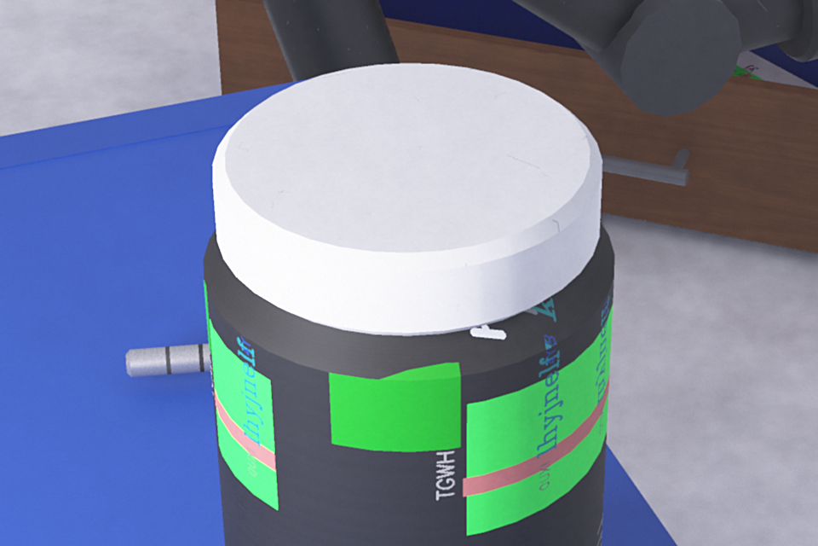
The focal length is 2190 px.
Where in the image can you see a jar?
(410,315)

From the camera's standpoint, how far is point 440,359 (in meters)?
0.331

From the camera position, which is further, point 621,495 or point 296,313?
point 621,495

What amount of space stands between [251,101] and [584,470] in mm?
272

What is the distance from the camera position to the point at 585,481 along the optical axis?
1.187ft

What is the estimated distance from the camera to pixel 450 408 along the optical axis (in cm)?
33.3

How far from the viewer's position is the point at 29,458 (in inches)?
18.92

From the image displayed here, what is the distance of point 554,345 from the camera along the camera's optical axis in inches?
13.25

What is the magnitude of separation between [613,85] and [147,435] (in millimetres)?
1010

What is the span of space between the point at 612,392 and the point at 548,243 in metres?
1.050

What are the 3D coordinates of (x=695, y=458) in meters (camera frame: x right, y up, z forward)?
(0.173, -0.112, 1.316)

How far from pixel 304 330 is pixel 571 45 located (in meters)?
1.397

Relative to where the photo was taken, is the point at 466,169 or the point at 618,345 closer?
the point at 466,169

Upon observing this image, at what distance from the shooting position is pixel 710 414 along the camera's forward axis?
1351 millimetres

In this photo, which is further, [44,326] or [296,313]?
[44,326]

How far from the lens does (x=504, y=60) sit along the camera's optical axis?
148.5 centimetres

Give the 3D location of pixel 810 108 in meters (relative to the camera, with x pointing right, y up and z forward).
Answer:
(0.261, 0.107, 1.421)

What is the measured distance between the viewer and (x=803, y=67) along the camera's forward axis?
1.649 meters
